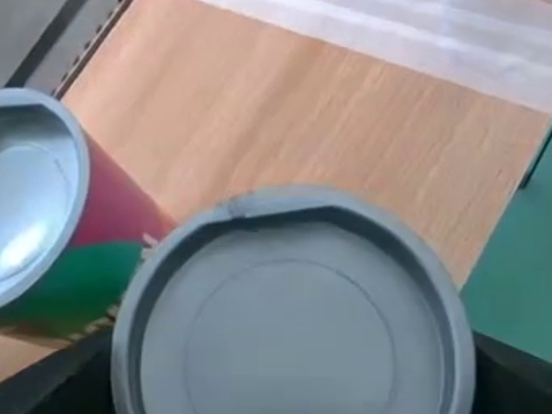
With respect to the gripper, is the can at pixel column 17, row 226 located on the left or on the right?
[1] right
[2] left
[2]
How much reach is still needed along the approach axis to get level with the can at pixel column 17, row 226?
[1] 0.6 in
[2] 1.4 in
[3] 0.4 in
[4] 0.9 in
[2]
